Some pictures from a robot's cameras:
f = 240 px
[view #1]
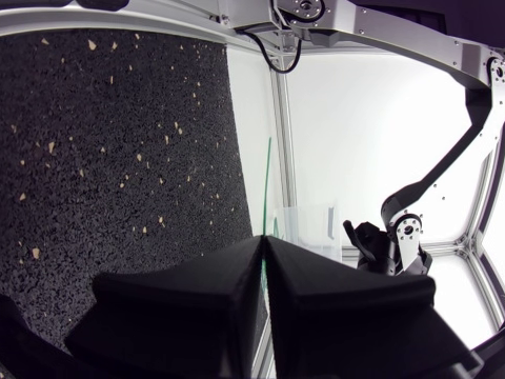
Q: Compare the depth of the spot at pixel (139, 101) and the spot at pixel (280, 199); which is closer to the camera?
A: the spot at pixel (139, 101)
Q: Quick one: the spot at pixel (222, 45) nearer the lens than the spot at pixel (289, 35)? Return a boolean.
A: true
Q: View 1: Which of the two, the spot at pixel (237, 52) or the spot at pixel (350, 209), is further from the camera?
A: the spot at pixel (350, 209)
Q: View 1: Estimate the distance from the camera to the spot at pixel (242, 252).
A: about 8.0 cm
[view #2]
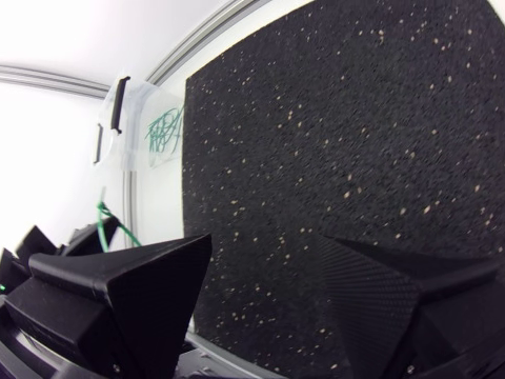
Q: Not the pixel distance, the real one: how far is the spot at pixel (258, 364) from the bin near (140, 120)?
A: about 57.1 cm
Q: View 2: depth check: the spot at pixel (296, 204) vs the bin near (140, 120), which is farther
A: the bin near (140, 120)
